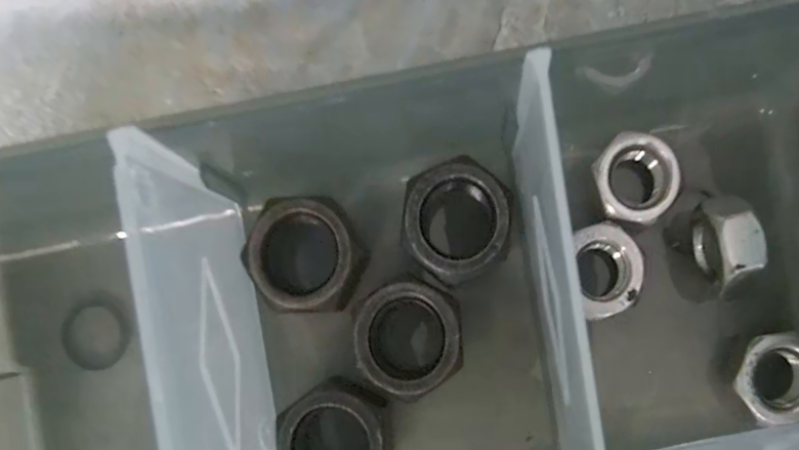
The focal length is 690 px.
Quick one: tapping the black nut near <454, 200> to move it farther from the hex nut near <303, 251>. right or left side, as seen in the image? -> left
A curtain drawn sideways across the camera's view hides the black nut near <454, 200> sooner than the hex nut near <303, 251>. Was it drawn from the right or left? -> right
